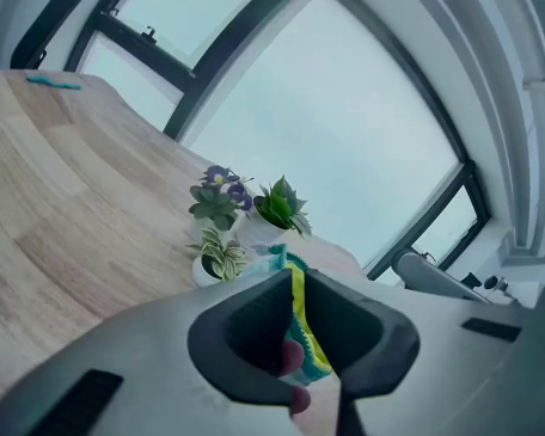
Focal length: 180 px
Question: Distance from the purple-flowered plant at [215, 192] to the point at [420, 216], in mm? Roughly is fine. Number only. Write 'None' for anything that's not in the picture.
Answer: 1468

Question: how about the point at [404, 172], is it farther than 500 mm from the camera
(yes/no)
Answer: Yes

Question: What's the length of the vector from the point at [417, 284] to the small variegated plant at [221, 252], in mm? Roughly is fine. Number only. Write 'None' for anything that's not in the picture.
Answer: 238

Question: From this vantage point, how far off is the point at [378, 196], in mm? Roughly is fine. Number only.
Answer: 1065

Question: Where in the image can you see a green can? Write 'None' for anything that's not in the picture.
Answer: None

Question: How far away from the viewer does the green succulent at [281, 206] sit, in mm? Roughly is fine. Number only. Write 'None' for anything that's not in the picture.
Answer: 361

